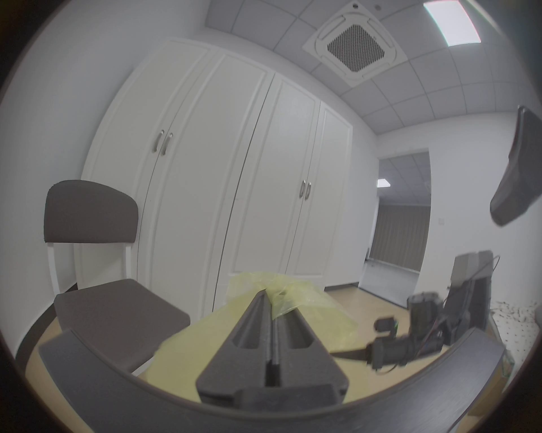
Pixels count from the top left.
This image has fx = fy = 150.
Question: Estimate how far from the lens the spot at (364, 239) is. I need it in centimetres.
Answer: 218.8 cm

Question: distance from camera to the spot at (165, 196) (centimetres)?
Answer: 55.8 cm

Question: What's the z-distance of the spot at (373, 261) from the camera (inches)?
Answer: 222.0 in

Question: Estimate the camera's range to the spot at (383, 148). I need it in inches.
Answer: 84.4 in

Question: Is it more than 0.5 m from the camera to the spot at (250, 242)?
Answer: yes

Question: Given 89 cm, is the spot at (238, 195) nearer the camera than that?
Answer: yes

